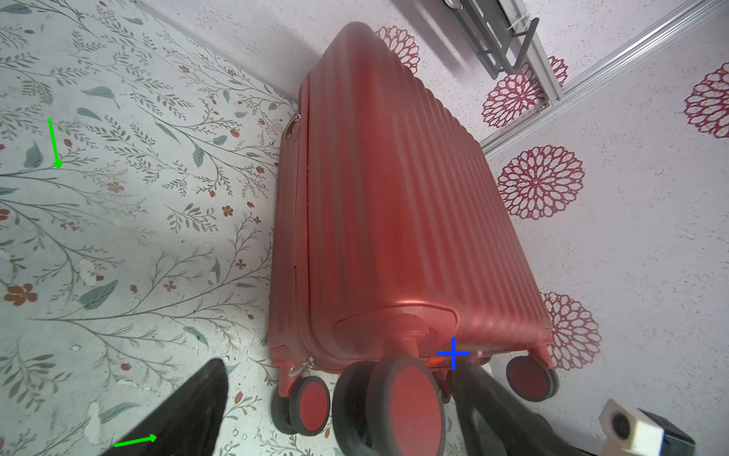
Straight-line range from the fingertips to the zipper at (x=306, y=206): 19.9 centimetres.
